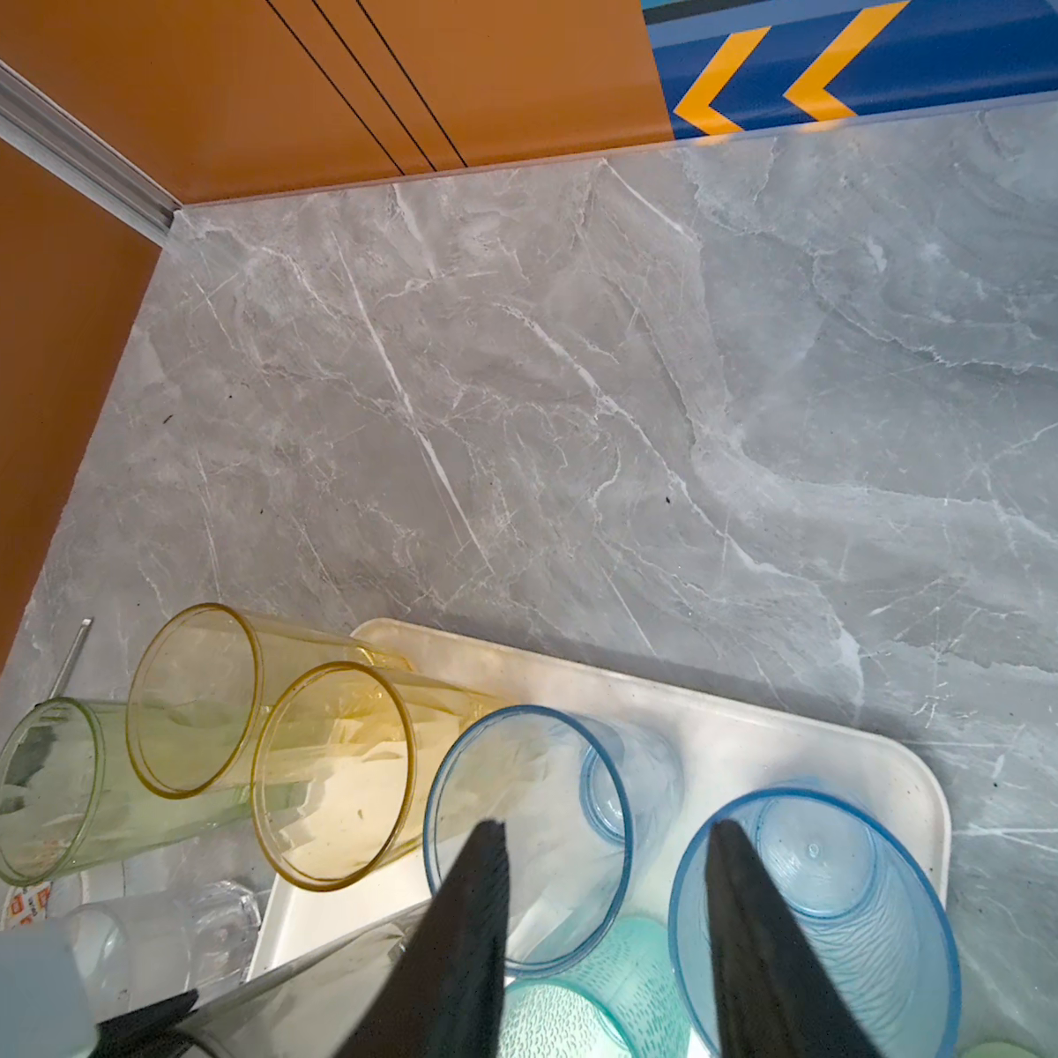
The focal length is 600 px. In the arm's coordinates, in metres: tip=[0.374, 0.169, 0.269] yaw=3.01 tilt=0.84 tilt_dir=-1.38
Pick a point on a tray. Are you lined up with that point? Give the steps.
Tray: at (744, 747)
Where the gripper would land if it went straight down: (766, 757)
Offset right in the image ≈ -0.011 m
Offset up in the image ≈ 0.005 m
Image right, in the arm's axes = (cos(yaw), sin(yaw)) = (cos(3.01), sin(3.01)) = (-0.991, 0.131)
Image up, in the arm's axes = (-sin(yaw), cos(yaw)) = (-0.131, -0.991)
Move = offset right × image right + offset up × image up = -0.011 × (-0.991, 0.131) + 0.005 × (-0.131, -0.991) = (0.010, -0.006) m
Target = tip + move = (0.374, 0.169) + (0.010, -0.006) = (0.384, 0.163) m
Distance to move = √(0.010² + (-0.006)²) = 0.012 m
Lined up (within 0.02 m)? 0.012 < 0.02, so yes
